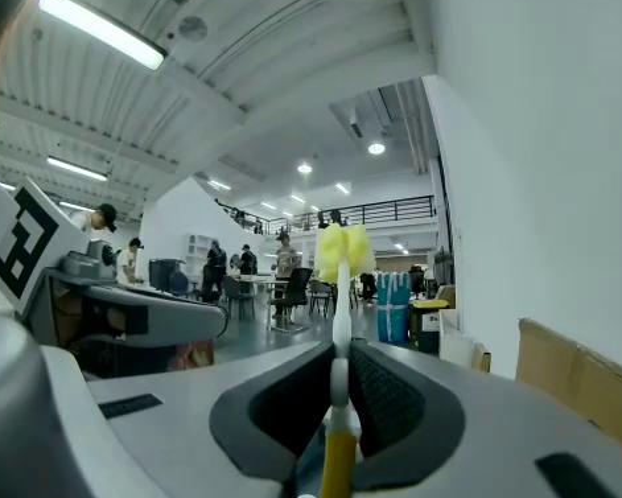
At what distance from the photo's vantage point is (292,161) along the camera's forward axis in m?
6.161

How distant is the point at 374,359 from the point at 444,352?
1.216 meters

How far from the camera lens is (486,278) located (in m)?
0.757

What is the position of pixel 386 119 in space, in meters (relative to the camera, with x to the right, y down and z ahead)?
(2.066, -3.754, 4.785)

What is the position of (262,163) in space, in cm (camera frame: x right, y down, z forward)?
(-164.8, -276.7, 617.5)

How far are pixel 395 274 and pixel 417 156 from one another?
5322 mm

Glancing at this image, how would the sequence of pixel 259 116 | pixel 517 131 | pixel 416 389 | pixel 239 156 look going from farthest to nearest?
pixel 239 156 → pixel 259 116 → pixel 517 131 → pixel 416 389

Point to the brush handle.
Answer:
(334, 478)

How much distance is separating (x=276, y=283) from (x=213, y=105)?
8.534 ft

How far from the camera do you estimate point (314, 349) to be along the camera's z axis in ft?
0.318

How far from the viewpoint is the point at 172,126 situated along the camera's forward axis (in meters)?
2.162

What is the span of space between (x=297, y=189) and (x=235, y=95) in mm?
4917

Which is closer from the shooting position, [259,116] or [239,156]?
[259,116]

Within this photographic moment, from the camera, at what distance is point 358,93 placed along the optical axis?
1.359 m

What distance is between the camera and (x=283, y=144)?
5.659 meters

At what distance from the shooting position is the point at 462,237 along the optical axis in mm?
1420

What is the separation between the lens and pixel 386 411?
0.066 metres

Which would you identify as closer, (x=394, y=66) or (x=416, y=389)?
(x=416, y=389)
